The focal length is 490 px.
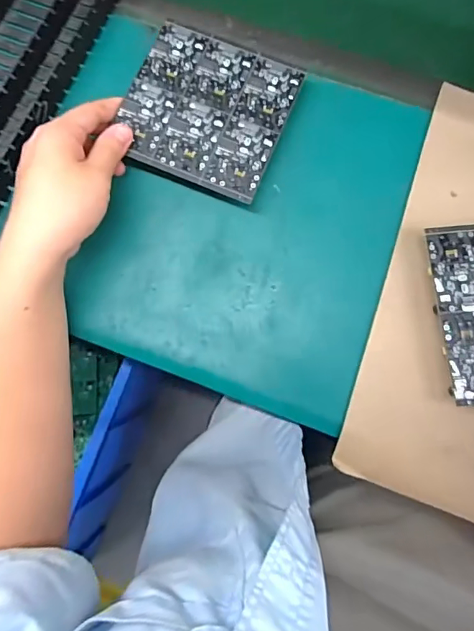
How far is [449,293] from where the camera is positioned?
1.247 feet

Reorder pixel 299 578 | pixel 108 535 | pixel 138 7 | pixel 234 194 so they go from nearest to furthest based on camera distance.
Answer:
pixel 299 578
pixel 234 194
pixel 138 7
pixel 108 535

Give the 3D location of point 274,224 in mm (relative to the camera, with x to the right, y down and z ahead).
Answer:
(34, -83, 422)

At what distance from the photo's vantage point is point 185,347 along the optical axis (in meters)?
0.420

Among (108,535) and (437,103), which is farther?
(108,535)

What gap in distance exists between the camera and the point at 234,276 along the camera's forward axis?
419 millimetres

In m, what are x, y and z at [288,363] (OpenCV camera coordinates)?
(0.043, 0.036, 0.414)

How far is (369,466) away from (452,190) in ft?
0.799

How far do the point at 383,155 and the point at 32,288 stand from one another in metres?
0.312

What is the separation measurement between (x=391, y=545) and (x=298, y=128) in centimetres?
33.6

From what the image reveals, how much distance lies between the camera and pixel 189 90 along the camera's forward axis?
404 millimetres

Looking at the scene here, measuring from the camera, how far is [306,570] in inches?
11.78

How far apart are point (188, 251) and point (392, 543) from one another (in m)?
0.265

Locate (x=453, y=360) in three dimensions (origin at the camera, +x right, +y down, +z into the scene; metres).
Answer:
(0.166, 0.032, 0.378)

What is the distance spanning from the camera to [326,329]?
1.347 ft

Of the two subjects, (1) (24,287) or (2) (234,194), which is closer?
(1) (24,287)

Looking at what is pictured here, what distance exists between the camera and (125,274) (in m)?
0.419

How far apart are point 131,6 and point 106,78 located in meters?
0.081

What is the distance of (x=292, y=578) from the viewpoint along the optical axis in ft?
0.937

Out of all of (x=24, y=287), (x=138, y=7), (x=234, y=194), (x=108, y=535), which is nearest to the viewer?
(x=24, y=287)

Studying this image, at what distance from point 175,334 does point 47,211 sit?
0.472 ft

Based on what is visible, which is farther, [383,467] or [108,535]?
[108,535]

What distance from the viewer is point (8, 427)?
36.9 centimetres
